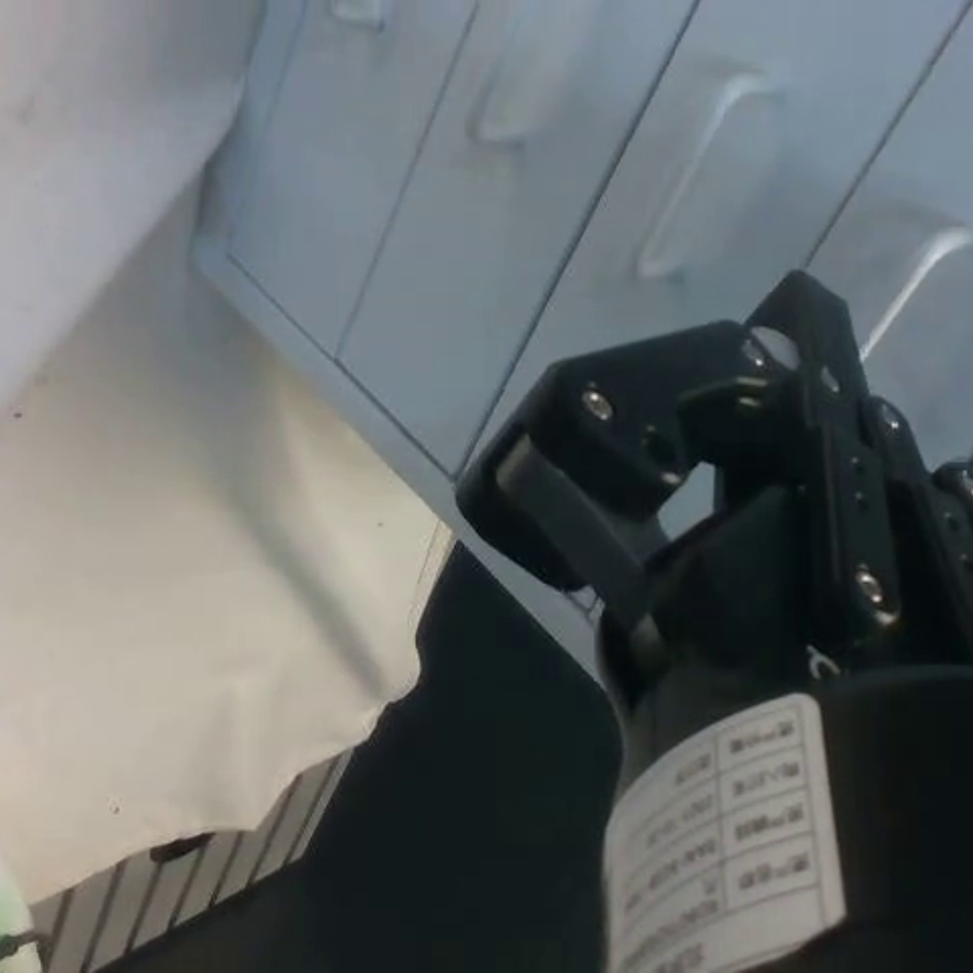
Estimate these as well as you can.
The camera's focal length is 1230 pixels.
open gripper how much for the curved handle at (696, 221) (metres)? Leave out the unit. 0.024
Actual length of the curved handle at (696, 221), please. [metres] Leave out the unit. 0.067
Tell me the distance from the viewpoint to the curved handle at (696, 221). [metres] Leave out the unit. 0.388
